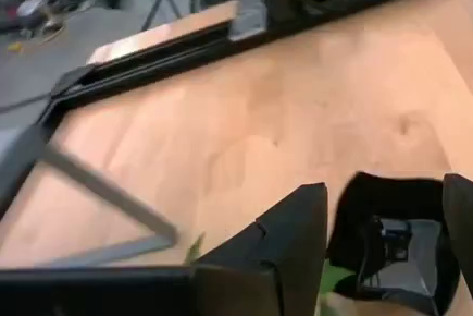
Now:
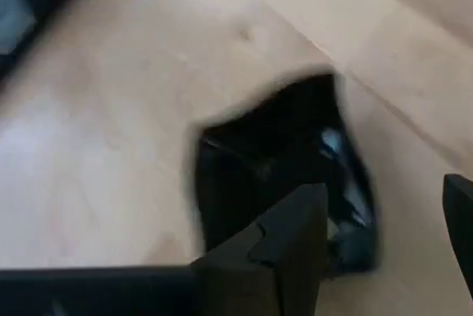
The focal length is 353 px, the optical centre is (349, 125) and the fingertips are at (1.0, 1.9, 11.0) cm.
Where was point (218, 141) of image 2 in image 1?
[362, 184]
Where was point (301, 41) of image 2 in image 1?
[442, 158]
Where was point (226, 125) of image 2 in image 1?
[371, 177]
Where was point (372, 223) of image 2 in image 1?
[436, 301]
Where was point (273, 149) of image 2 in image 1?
[395, 214]
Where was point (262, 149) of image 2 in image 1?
[389, 212]
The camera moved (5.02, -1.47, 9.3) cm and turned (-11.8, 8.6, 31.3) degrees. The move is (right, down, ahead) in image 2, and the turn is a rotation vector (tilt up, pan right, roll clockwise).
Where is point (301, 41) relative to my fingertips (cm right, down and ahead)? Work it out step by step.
Same point in image 1: (442, 158)
Lens distortion: small
Corrected for the turn = (442, 158) rotated by (11.8, -8.6, -31.3) degrees = (375, 50)
Parallax in x = 375 - 301 = 74 px
Pixels from centre = 375 - 349 = 26 px
Depth = (focal length * move right - pixels from centre * move ahead) / parallax = (353 * 5.02 - 26 * 9.3) / 74 = (1772.06 - 241.8) / 74 = 1530.26 / 74 = 20.7 cm
Right of the camera = (x - centre x) * depth / focal length = (301 - 349) * 20.7 / 353 = -2.8 cm
Down from the camera = (y - centre y) * depth / focal length = (41 - 125) * 20.7 / 353 = -4.9 cm
Offset = (right, down, depth) - fingertips = (-2.8, -4.9, 20.7) - (1.0, 1.9, 11.0) = (-3.8, -6.8, 9.7) cm
Between the fingers? no
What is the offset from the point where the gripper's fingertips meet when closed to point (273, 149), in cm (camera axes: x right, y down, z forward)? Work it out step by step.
Same point in image 1: (395, 214)
Lens distortion: small
Corrected for the turn = (395, 214) rotated by (11.8, -8.6, -31.3) degrees = (363, 121)
Parallax in x = 363 - 273 = 90 px
Pixels from centre = 363 - 349 = 14 px
Depth = (focal length * move right - pixels from centre * move ahead) / parallax = (353 * 5.02 - 14 * 9.3) / 90 = (1772.06 - 130.2) / 90 = 1641.86 / 90 = 18.2 cm
Right of the camera = (x - centre x) * depth / focal length = (273 - 349) * 18.2 / 353 = -3.9 cm
Down from the camera = (y - centre y) * depth / focal length = (149 - 125) * 18.2 / 353 = 1.2 cm
Offset = (right, down, depth) - fingertips = (-3.9, 1.2, 18.2) - (1.0, 1.9, 11.0) = (-4.9, -0.7, 7.2) cm
Between the fingers? no
